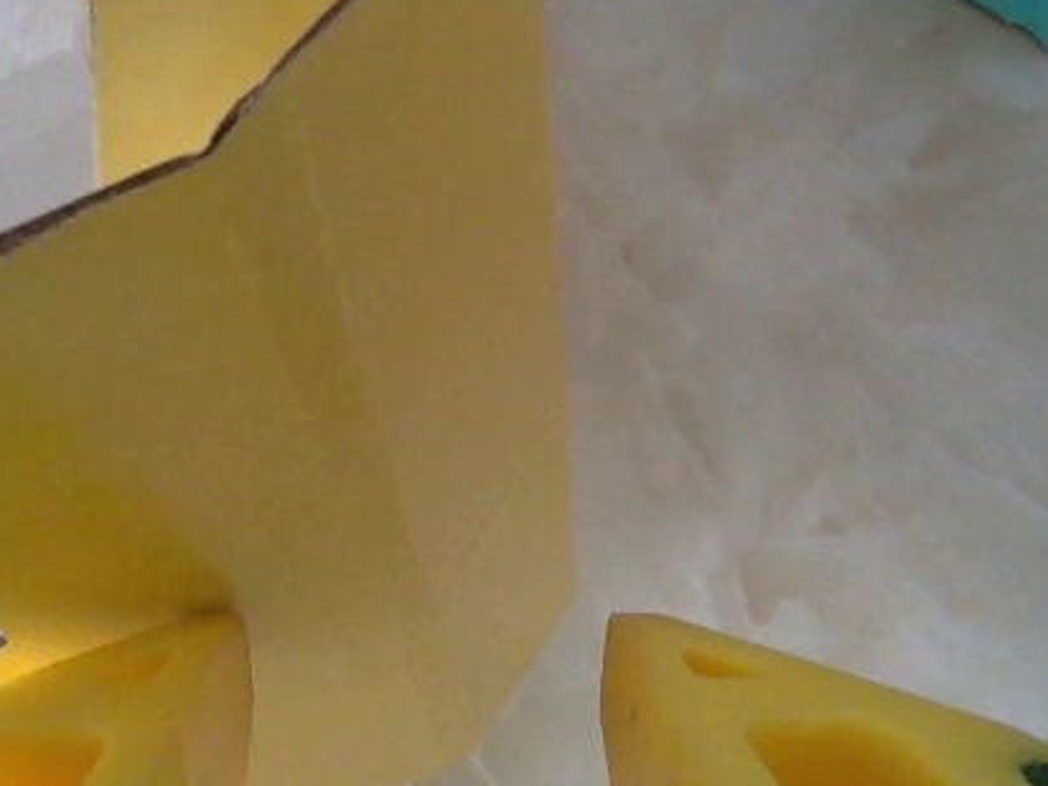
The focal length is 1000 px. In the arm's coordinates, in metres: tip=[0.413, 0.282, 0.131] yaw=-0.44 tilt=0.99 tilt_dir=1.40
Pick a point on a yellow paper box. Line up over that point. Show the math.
Yellow paper box: pixel (255, 380)
Spot straight below the gripper: (649, 739)
Offset right in the image: about -0.002 m
Offset up in the image: about 0.017 m
Image right, in the arm's axes = (cos(yaw), sin(yaw)) = (cos(-0.44), sin(-0.44)) = (0.905, -0.426)
Image up, in the arm's axes = (-sin(yaw), cos(yaw)) = (0.426, 0.905)
Move = offset right * image right + offset up * image up = -0.002 * (0.905, -0.426) + 0.017 * (0.426, 0.905) = (0.005, 0.016) m
Target = tip + move = (0.413, 0.282) + (0.005, 0.016) = (0.418, 0.298) m
Length of the move = sqrt(0.005^2 + 0.016^2) = 0.017 m
Lined up to begin with (within 0.02 m)? 0.017 < 0.02, so yes
